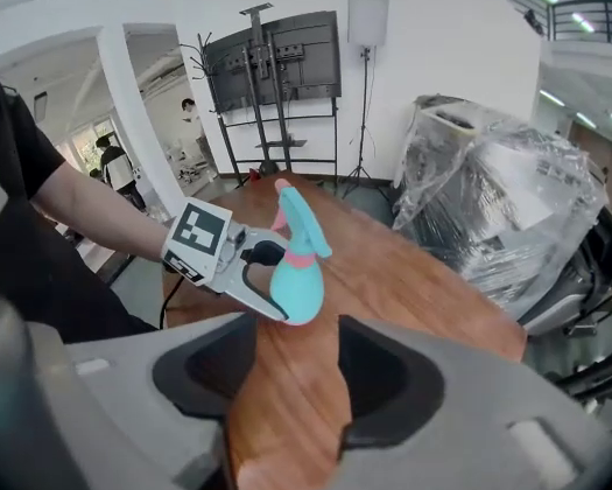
Going by depth from the camera, is pixel (276, 361) the nearer one relative to pixel (153, 181)? Yes or no? yes
Range to pixel (326, 180)? around 1.79 m
Compare pixel (377, 170) with pixel (148, 188): which one is closer to the camera? pixel (377, 170)
Which of pixel (236, 165) and pixel (366, 230) is the camera farther from? pixel (236, 165)
What is the distance between pixel (326, 180) and pixel (153, 181), measured point to point? around 1.94 m
